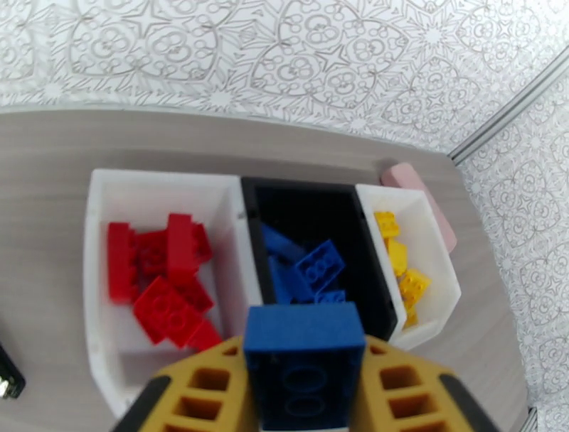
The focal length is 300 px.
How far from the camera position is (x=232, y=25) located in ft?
0.911

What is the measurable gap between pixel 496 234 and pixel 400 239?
1.364ft

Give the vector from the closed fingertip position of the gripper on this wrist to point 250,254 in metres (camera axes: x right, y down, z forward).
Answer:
(-0.037, -0.014, 0.116)

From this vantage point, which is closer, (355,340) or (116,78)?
(355,340)

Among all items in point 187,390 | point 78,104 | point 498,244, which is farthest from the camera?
point 498,244

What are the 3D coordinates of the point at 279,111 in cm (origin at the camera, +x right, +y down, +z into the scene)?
(-2.8, -14.2, 42.7)

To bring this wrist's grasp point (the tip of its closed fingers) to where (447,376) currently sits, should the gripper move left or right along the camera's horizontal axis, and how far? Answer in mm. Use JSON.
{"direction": "right", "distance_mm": 35}

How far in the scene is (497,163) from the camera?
597 millimetres

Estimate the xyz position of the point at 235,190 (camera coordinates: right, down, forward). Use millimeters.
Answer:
(-49, -12, 226)

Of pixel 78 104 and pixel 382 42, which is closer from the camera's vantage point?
pixel 78 104

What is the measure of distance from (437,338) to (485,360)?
0.508ft

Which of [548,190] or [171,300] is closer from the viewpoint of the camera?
[171,300]

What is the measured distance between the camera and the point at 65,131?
0.243 metres

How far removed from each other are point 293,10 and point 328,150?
21.2 cm

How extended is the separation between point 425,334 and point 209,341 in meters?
0.240

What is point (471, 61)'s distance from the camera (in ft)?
1.321

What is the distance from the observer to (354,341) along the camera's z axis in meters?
0.066

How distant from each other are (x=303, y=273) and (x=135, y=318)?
0.498 ft

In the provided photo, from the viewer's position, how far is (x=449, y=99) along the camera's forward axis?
1.614ft

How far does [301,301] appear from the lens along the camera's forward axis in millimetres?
246

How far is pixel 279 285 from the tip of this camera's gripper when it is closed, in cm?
16.2

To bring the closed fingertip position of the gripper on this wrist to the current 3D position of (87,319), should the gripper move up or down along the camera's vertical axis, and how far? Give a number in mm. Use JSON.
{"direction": "down", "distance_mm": 18}

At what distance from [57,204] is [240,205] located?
0.190m

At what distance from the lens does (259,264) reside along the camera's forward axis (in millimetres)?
206

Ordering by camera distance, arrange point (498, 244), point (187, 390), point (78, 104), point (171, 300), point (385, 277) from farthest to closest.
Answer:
point (498, 244) > point (78, 104) > point (385, 277) > point (171, 300) > point (187, 390)

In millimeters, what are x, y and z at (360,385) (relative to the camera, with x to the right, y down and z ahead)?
(15, 44, 61)

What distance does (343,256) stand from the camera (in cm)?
29.2
